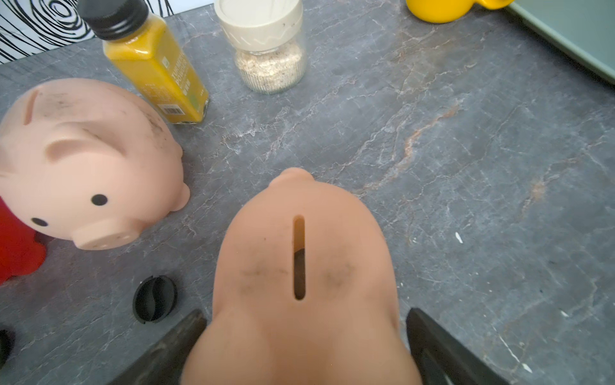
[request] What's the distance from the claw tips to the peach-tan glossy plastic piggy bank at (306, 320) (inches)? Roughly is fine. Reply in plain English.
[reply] Distance from the claw tips to the peach-tan glossy plastic piggy bank at (306, 320) is estimated at 1 in.
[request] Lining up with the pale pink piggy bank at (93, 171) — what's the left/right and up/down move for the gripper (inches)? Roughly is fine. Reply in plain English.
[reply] To point right at the pale pink piggy bank at (93, 171), I need to shift 5 in left and 2 in up.
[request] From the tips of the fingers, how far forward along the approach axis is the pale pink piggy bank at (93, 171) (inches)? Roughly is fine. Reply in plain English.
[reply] Moving straight along its axis, the tool tip reaches the level of the pale pink piggy bank at (93, 171) after 2 in.
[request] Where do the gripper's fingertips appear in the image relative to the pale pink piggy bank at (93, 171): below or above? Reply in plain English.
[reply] The gripper's fingertips appear below the pale pink piggy bank at (93, 171) in the image.
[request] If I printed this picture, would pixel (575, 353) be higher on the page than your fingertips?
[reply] No.
